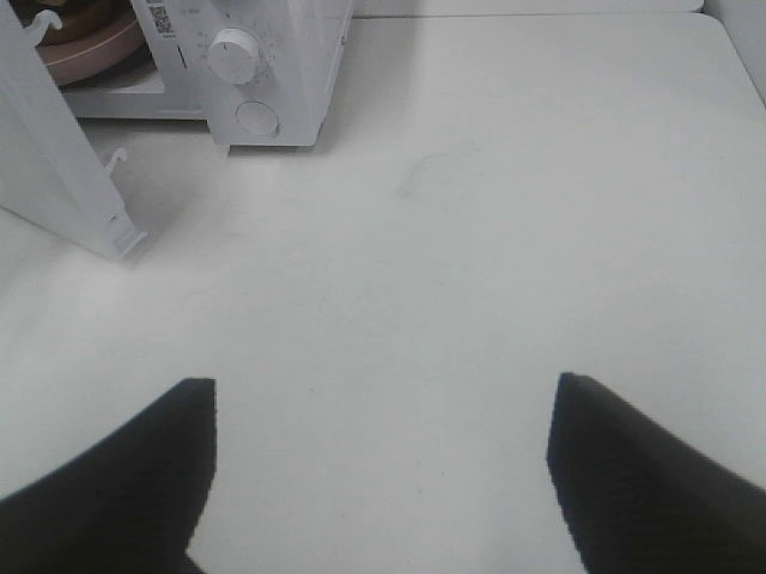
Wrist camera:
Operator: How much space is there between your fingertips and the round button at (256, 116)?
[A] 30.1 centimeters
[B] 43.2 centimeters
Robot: [B]
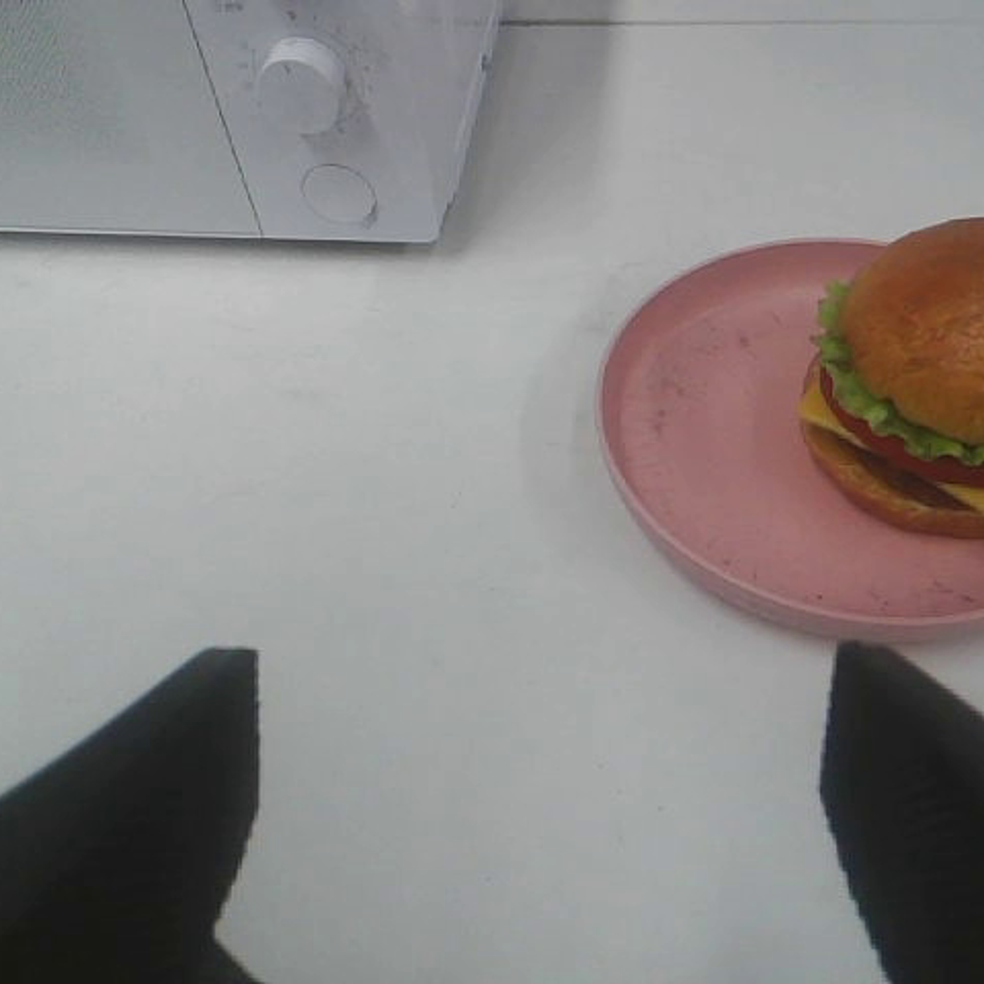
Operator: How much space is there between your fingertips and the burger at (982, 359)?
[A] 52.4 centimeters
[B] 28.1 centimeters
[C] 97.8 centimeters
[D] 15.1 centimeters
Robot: [B]
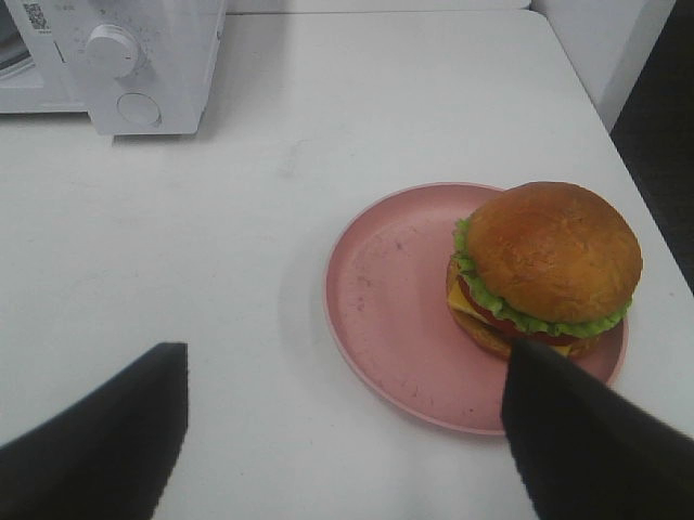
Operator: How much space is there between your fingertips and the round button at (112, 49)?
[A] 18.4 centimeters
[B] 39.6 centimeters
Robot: [B]
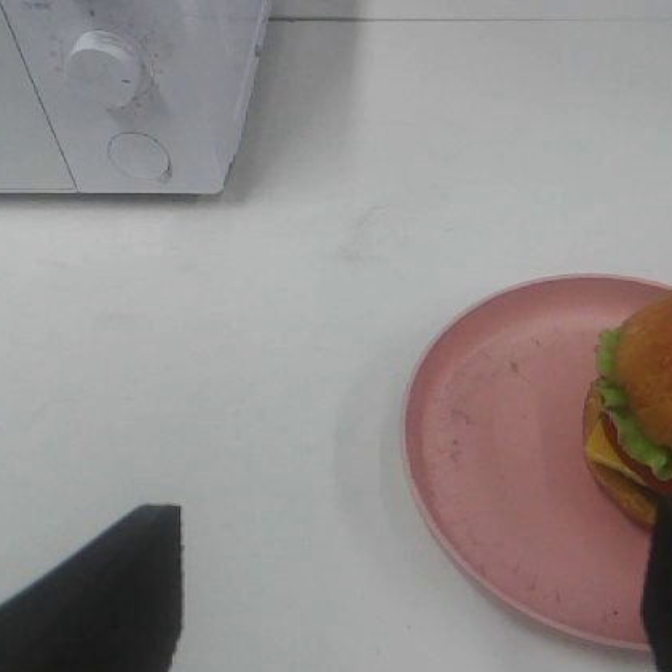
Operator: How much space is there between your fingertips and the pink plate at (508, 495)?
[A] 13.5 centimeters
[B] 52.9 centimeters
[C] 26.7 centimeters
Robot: [C]
